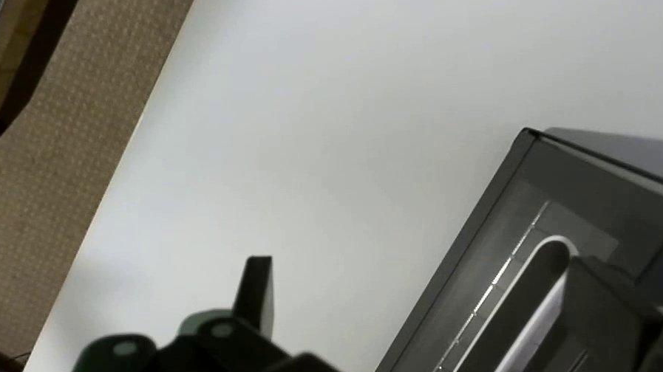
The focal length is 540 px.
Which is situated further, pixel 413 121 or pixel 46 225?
pixel 46 225

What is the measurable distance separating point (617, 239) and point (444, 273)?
17.6 centimetres

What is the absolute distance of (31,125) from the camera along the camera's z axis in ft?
4.259

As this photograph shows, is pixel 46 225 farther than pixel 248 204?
Yes

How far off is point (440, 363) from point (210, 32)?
0.307 metres

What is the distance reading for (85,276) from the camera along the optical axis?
0.486 meters

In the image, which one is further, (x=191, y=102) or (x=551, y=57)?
(x=191, y=102)

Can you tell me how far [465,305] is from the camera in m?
0.389

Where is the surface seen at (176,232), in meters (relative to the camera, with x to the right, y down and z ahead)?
(-0.136, 0.040, 0.469)

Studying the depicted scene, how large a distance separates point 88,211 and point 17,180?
195mm

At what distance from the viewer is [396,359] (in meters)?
0.444

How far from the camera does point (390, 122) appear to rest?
1.421 feet

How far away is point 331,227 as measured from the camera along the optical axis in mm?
456

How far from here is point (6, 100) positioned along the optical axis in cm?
49.7

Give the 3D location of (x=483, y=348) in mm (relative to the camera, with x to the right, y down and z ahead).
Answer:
(72, 77, 255)

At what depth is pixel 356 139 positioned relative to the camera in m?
0.438

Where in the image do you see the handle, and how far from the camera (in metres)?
(520, 339), 0.239 metres

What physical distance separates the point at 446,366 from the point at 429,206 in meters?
0.129
